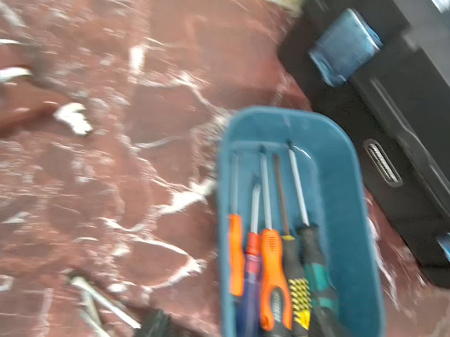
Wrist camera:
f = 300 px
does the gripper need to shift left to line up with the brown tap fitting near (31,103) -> Yes
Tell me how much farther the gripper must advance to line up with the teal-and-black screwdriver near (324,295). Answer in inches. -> 6.1 inches
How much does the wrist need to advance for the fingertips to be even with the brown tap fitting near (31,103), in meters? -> 0.204 meters
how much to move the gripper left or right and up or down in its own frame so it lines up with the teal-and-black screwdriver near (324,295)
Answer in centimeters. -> Right 9.1 centimeters / down 18.2 centimeters
